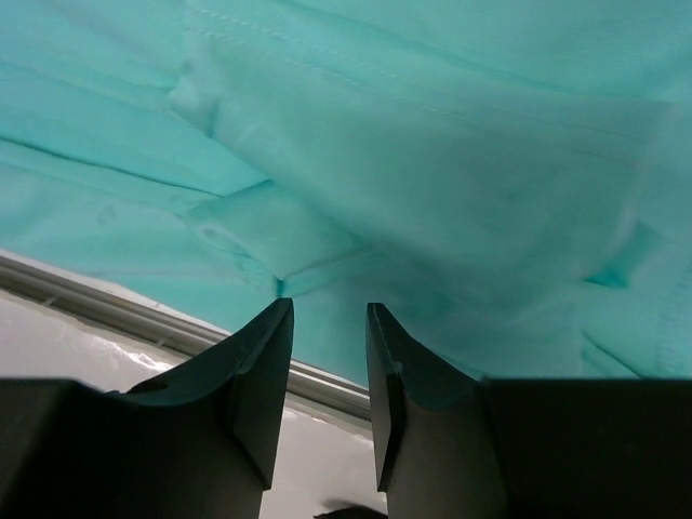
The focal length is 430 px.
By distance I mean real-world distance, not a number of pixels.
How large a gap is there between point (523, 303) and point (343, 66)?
4.63 inches

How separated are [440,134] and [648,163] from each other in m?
0.070

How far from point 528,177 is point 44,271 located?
29.4 cm

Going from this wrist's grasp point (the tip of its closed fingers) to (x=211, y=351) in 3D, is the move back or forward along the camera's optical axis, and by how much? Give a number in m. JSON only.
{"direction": "back", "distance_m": 0.050}

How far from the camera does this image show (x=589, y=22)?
0.415ft

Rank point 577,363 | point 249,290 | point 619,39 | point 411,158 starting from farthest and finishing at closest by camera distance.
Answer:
point 249,290 → point 577,363 → point 411,158 → point 619,39

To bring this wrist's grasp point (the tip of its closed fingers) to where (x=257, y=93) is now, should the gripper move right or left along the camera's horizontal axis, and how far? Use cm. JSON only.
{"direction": "left", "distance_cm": 2.8}

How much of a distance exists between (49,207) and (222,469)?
235 mm

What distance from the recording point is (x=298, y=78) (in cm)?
16.0

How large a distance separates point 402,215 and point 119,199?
0.496ft

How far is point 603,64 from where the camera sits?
130 mm

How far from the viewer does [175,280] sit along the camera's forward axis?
0.785ft

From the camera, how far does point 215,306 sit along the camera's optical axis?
24.0 centimetres

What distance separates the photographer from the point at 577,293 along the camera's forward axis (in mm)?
170

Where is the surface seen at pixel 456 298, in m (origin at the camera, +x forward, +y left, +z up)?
(0.186, -0.049, -0.014)

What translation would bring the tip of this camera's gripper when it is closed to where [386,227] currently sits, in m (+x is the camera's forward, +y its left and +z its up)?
(0.027, -0.023, 0.032)

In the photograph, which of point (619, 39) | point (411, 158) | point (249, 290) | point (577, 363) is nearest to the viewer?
point (619, 39)

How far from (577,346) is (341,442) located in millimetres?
150

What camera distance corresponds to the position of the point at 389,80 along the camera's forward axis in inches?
5.98

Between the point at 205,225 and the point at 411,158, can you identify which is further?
the point at 205,225

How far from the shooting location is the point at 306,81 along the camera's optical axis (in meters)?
0.160

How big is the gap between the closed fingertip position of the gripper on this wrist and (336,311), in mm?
65

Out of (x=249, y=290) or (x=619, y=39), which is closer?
(x=619, y=39)

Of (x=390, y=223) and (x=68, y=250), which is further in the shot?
(x=68, y=250)

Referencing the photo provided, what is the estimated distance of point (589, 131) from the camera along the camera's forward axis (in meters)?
0.141

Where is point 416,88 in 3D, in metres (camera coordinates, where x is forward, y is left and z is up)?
(0.150, -0.025, 0.063)

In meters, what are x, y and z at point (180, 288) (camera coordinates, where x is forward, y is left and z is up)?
(0.242, 0.095, -0.013)
